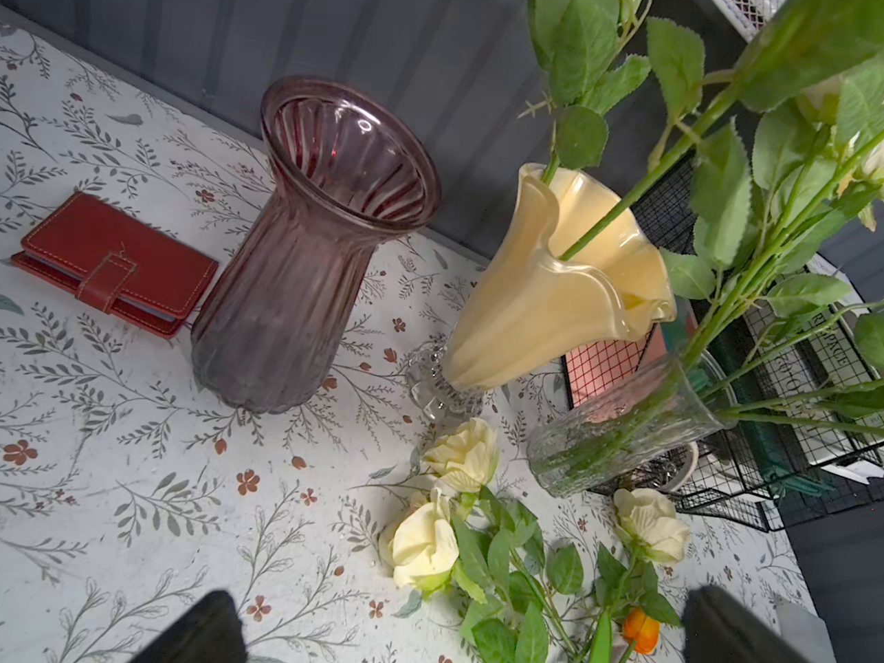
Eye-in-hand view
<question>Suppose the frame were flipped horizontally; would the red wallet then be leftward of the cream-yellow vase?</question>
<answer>no</answer>
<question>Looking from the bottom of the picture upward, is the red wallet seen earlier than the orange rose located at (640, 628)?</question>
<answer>no</answer>
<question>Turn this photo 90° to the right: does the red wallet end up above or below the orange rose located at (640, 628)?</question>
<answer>above</answer>
